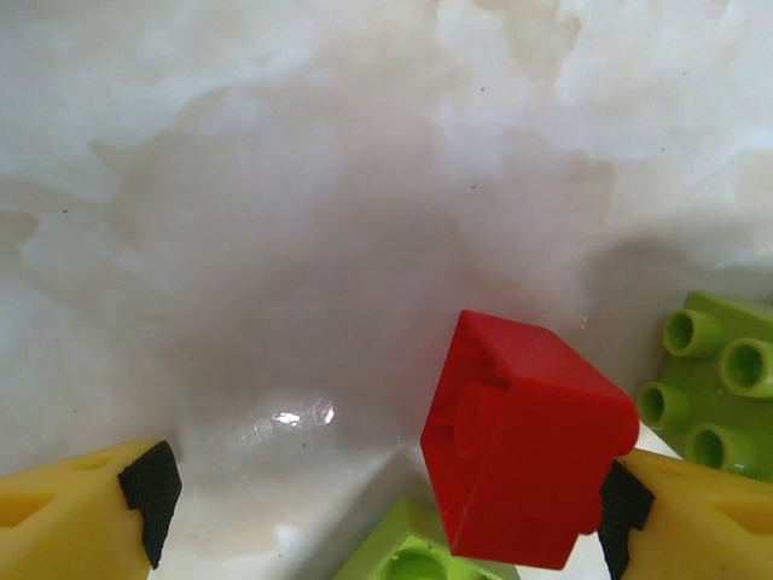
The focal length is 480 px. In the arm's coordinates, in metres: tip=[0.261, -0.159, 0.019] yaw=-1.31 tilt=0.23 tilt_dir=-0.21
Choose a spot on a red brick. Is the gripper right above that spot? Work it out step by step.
Red brick: pixel (526, 441)
Spot straight below the gripper: (378, 443)
Offset right in the image: about 0.018 m
Offset up in the image: about 0.019 m
Image right, in the arm's axes = (cos(yaw), sin(yaw)) = (cos(-1.31), sin(-1.31)) = (0.258, -0.966)
Image up, in the arm's axes = (-sin(yaw), cos(yaw)) = (0.966, 0.258)
Move = offset right * image right + offset up * image up = 0.018 * (0.258, -0.966) + 0.019 * (0.966, 0.258) = (0.023, -0.012) m
Target = tip + move = (0.261, -0.159) + (0.023, -0.012) = (0.284, -0.171) m
Distance to move = sqrt(0.023^2 + (-0.012)^2) = 0.026 m
Lined up (within 0.02 m)? 0.026 >= 0.02, so no
